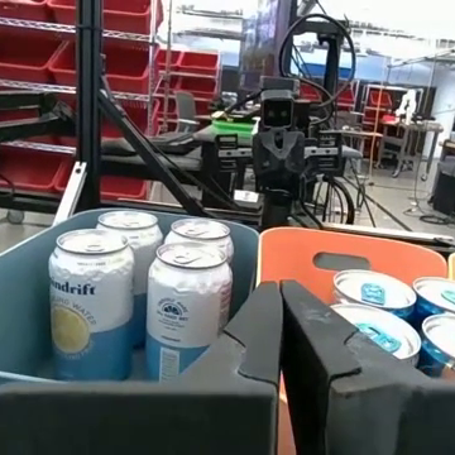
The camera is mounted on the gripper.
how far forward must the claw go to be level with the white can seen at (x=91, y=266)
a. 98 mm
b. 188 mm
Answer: b. 188 mm
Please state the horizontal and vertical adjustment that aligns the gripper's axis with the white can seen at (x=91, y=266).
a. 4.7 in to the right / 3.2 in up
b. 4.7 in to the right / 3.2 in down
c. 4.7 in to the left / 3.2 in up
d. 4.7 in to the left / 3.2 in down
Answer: d. 4.7 in to the left / 3.2 in down
